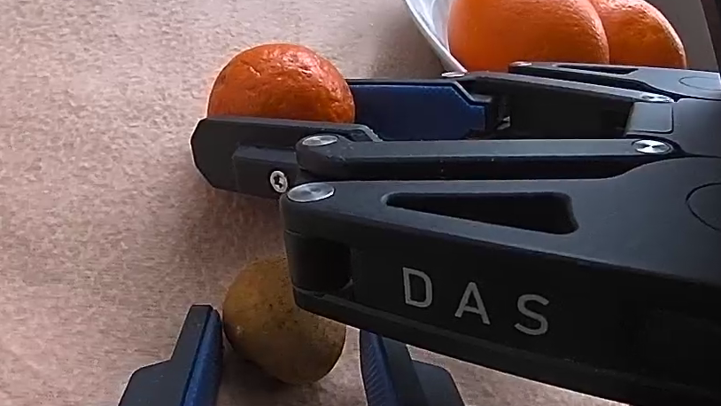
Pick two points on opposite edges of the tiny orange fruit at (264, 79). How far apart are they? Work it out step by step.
True span ≈ 3.5 cm
Opposite edges: (217, 77), (347, 84)
Span in the image = sqrt((347 - 217)^2 + (84 - 77)^2) = 130 px
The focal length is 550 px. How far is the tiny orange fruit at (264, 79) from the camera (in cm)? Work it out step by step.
Depth = focal length * true span / span in the image = 550 * 3.5 / 130 = 14.8 cm
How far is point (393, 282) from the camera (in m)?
0.068
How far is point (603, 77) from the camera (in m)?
0.128
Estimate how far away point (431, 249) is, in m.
0.063
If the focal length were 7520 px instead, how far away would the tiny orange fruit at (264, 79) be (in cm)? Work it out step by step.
Depth = focal length * true span / span in the image = 7520 * 3.5 / 130 = 202.5 cm
